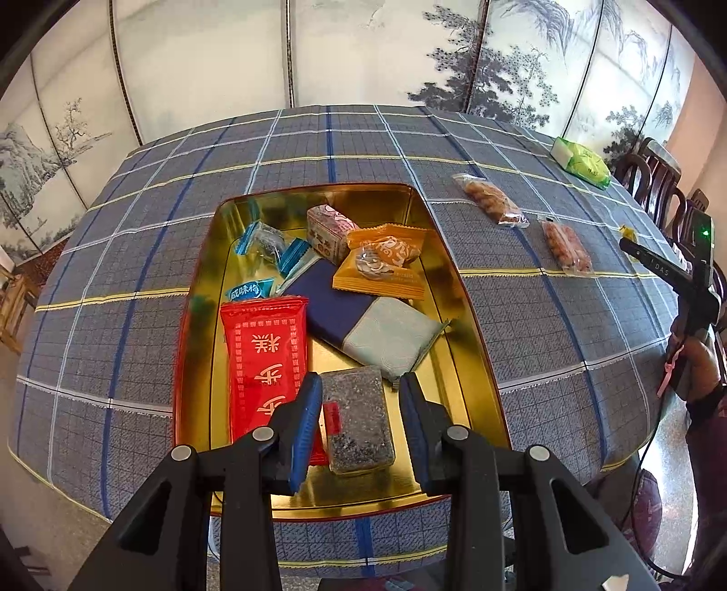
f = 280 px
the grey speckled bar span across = 1.4 inches
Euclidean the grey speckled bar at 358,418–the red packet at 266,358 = 2.6 inches
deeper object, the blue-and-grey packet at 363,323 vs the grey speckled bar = the blue-and-grey packet
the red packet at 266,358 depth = 6.4 inches
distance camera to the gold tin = 7.2 inches
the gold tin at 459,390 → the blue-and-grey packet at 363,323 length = 3.3 inches
